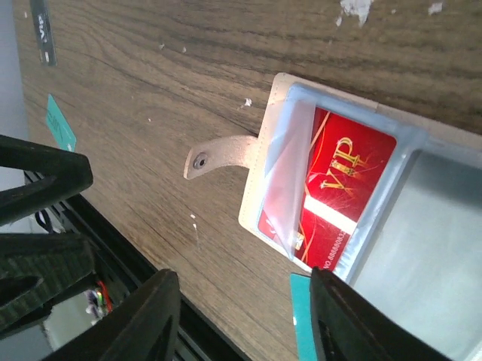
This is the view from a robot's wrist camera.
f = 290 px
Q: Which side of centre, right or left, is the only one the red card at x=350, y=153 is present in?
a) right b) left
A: a
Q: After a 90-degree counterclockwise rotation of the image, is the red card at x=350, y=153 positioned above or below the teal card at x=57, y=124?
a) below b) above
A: b
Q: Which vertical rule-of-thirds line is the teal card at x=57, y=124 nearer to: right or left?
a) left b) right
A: a
